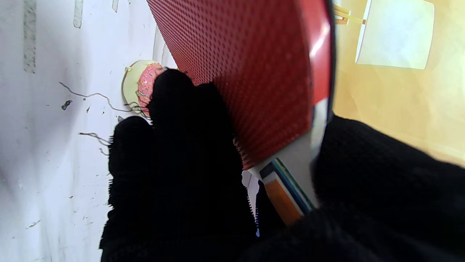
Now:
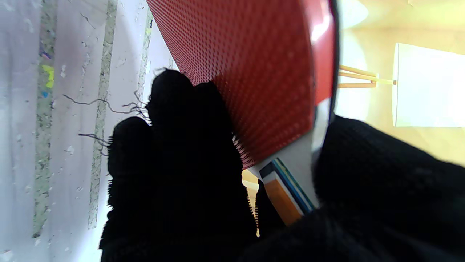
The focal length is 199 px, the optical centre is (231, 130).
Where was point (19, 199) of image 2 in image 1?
out of view
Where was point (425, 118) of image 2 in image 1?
[384, 58]
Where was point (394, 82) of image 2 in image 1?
[364, 21]
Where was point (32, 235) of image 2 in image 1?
out of view
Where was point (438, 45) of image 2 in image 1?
out of view
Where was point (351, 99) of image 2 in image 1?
hidden
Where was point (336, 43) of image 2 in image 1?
on the gripper
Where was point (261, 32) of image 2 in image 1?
on the gripper
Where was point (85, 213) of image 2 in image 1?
[20, 48]
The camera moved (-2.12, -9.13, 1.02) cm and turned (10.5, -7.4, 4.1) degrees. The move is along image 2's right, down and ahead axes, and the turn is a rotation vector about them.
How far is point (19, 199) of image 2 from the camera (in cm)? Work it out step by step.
Same point in image 1: out of view, so can't triangulate
Estimated depth ≈ 11.8 cm
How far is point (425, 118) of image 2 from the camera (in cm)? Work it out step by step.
Same point in image 1: (384, 58)
Lens distortion: small
Without the rotation = (384, 58) rotated by (-10.5, 7.4, -4.1) degrees = (414, 79)
Parallax in y = 79 - 118 = -39 px
Pixels from centre = 79 - 130 = -51 px
Depth = (focal length * move down - pixels from centre * move ahead) / parallax = (199 * (-9.13) - (-51) * 1.02) / (-39) = (-1816.87 - (-52.02)) / (-39) = -1764.85 / (-39) = 45.3 cm
